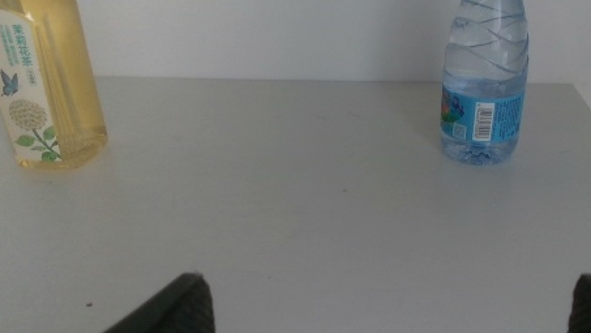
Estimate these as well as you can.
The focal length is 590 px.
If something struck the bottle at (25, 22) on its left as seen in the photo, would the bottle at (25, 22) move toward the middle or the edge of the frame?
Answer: The middle.
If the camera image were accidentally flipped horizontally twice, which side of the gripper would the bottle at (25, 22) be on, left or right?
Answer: Left.
